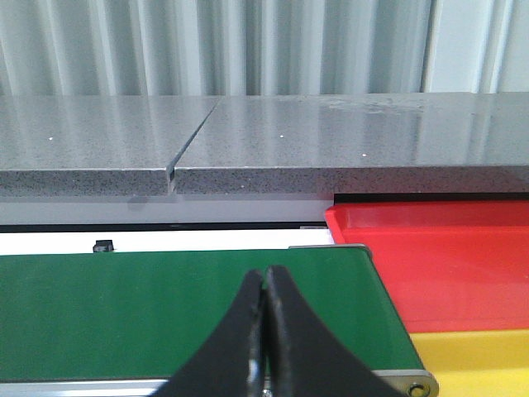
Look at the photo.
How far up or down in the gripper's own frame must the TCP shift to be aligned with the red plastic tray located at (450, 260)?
Down by 0.175 m
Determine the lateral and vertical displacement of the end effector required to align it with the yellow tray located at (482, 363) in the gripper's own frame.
Right by 0.172 m and down by 0.172 m
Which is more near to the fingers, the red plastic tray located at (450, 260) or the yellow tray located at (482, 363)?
The yellow tray
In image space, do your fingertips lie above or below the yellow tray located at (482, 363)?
Above
